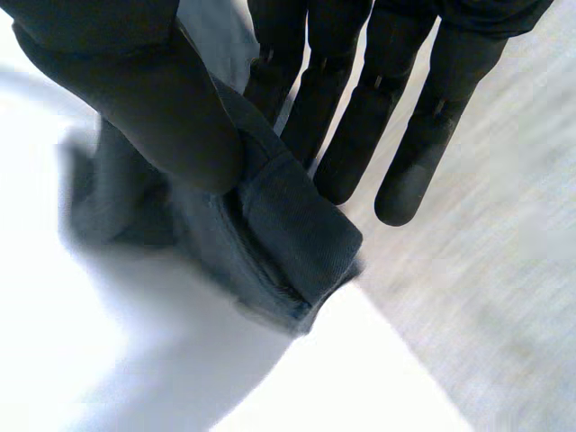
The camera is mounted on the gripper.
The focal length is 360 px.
### Estimate the distance from the camera to pixel x=542, y=288.
The camera sees pixel x=542, y=288 at a depth of 52.5 centimeters.

### Which is the far one, pixel x=217, y=405 or pixel x=408, y=301?
Between pixel x=217, y=405 and pixel x=408, y=301, the greater distance from the camera belongs to pixel x=408, y=301.

### Estimate, in the real 3D scene, the distance from pixel x=542, y=288 to pixel x=408, y=301.
The Euclidean distance from pixel x=542, y=288 to pixel x=408, y=301 measures 19.7 centimeters.

### What is the distance between the camera and pixel x=450, y=364?
The camera is separated from pixel x=450, y=364 by 57.7 centimeters.

### Straight-line distance, pixel x=370, y=185 to pixel x=507, y=373?
The Euclidean distance from pixel x=370, y=185 to pixel x=507, y=373 measures 36.7 centimeters.

### Where along the depth axis is pixel x=507, y=373, counting from the camera?
Along the camera's viewing axis, pixel x=507, y=373 is 54.1 centimeters out.

